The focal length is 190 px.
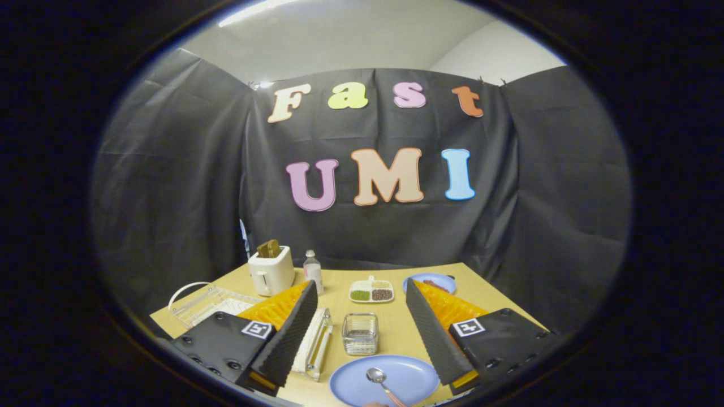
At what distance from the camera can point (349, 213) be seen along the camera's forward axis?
3.194 ft

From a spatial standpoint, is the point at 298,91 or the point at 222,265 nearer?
the point at 222,265

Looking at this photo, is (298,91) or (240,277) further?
(298,91)

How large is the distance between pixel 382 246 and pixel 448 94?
1176mm

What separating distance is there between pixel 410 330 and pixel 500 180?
0.99 meters

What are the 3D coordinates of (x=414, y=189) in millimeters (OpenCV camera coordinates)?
(257, -130, 928)

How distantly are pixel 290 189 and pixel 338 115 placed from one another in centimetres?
57.7

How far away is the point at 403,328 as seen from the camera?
0.41 m

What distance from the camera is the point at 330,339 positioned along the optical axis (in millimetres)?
371

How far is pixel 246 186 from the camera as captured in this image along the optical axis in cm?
101.6

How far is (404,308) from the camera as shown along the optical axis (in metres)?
0.51

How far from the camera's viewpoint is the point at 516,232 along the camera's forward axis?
822 millimetres

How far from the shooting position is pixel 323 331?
0.39 meters

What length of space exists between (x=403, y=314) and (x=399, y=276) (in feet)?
0.92

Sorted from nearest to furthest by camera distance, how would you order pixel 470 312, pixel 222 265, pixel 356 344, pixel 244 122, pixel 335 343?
pixel 470 312 < pixel 356 344 < pixel 335 343 < pixel 222 265 < pixel 244 122

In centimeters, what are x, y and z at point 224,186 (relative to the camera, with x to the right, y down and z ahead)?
(-85.6, -17.3, 88.2)

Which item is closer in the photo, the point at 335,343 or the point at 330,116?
the point at 335,343

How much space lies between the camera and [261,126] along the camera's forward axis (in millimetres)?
983

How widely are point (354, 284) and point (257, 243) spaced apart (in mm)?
751

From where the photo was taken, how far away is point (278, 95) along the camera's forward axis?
0.98 meters

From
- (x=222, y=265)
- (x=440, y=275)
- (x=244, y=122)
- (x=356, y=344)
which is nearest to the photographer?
(x=356, y=344)

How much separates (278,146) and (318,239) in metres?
0.71

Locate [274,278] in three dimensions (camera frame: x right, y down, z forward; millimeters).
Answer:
(-316, 273, 551)
